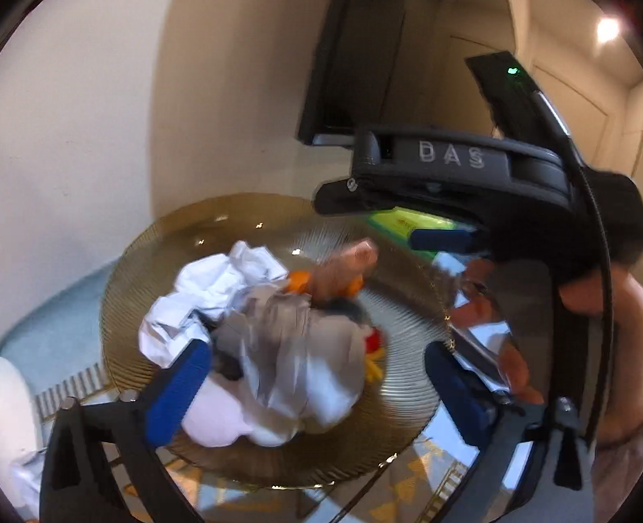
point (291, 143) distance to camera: 29.2 centimetres
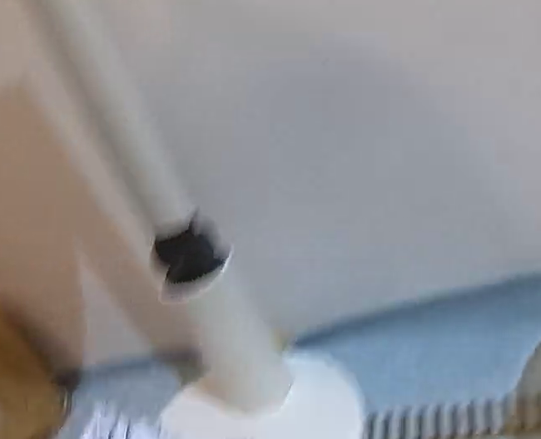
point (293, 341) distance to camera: 38.4 centimetres
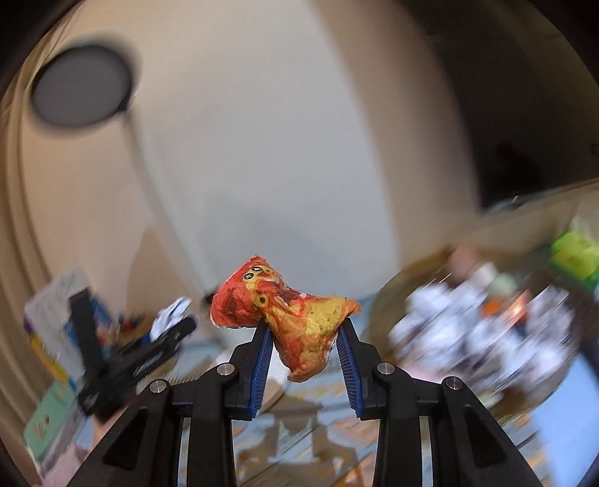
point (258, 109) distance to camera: 26.9 centimetres
